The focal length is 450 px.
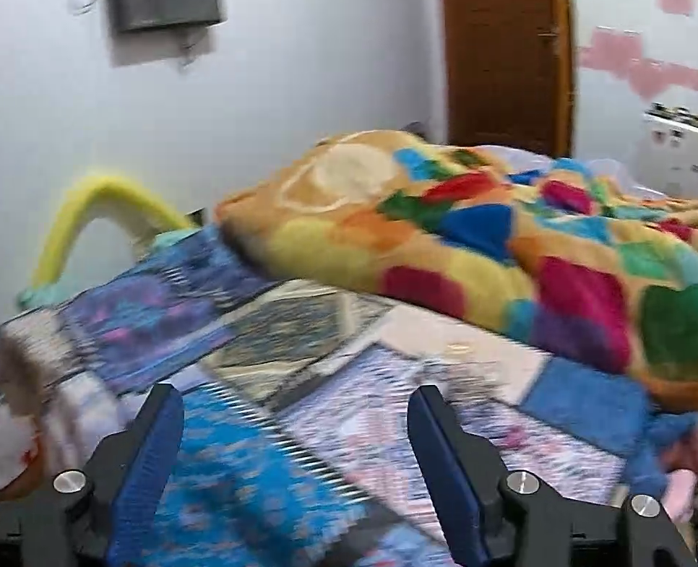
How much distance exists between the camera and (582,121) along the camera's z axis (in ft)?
6.058

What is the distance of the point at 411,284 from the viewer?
0.647m

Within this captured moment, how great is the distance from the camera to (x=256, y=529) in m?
0.347

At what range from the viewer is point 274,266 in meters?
0.789

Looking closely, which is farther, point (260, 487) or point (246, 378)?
point (246, 378)

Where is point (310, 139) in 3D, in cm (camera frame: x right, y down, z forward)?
(-16.7, -65.7, 196.2)

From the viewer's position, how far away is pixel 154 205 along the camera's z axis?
1.294 meters

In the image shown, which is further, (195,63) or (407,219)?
(195,63)

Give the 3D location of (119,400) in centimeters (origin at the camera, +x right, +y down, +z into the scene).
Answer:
(-25.9, 13.6, 44.9)

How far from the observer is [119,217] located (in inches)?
50.11

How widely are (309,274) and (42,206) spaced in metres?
0.890

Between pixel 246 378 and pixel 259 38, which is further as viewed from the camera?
pixel 259 38

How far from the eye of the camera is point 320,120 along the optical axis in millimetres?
1988

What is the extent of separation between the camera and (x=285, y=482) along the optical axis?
14.49 inches

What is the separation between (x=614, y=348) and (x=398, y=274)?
0.328 meters

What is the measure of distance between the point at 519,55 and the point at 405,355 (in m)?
2.601

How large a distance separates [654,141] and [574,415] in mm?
1586

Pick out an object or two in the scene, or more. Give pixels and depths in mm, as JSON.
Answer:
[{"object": "cover", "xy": [232, 500], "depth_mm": 366}]
